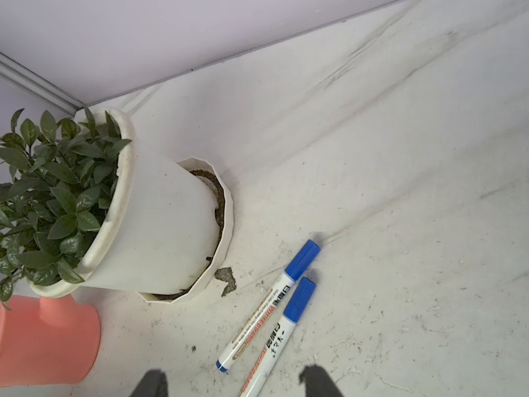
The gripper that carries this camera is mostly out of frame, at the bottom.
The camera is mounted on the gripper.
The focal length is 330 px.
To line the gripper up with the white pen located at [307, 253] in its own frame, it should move 7 centimetres to the right and 8 centimetres down.
